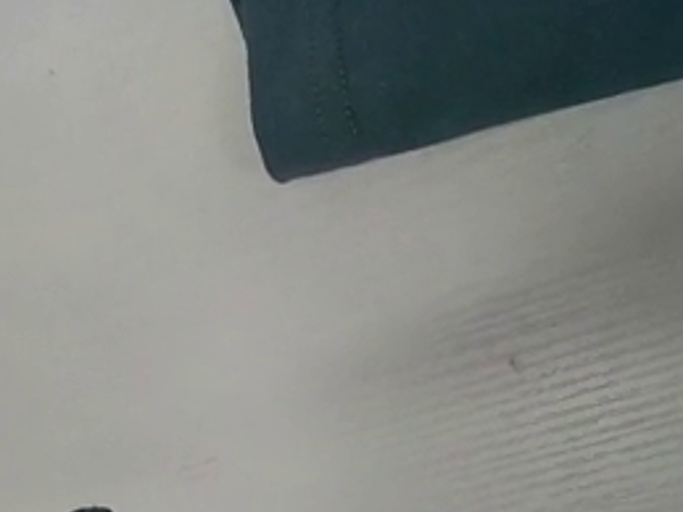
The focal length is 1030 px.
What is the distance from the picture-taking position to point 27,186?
26.0 centimetres

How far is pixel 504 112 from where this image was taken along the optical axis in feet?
0.694

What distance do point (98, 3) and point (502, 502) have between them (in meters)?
0.147

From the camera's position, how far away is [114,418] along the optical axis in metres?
0.269

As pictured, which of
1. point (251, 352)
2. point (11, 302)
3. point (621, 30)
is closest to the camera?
point (621, 30)

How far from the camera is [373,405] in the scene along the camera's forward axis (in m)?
0.242

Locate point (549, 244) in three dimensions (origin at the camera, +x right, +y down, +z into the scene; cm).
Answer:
(4.3, -0.2, 22.1)

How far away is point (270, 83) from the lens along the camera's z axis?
0.225m

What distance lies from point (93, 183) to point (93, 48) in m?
0.031

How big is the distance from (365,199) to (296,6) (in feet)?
0.139

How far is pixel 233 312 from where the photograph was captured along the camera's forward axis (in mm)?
249

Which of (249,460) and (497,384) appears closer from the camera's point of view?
(497,384)

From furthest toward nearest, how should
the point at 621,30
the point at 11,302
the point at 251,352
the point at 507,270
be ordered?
1. the point at 11,302
2. the point at 251,352
3. the point at 507,270
4. the point at 621,30

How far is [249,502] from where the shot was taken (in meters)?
0.261

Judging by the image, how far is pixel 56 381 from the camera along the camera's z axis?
27.2 cm

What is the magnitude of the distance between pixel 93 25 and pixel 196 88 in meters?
0.029

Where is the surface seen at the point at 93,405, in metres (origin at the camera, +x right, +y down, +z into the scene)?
(-0.066, 0.040, 0.270)

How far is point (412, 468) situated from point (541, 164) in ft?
0.253

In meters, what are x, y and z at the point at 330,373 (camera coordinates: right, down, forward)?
(-0.003, 0.028, 0.244)

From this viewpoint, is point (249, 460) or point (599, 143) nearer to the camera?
point (599, 143)

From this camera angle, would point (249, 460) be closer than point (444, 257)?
No

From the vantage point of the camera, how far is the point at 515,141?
21.8cm

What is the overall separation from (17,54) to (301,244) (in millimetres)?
83
